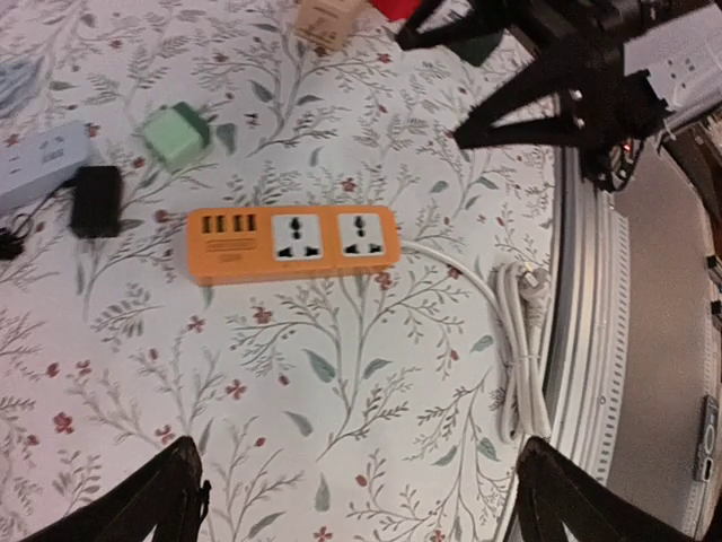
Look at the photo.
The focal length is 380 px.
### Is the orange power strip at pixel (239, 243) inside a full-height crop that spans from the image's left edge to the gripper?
Yes.

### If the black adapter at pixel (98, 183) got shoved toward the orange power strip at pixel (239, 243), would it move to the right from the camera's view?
Yes.

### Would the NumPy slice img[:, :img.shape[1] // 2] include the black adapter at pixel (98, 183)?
Yes.

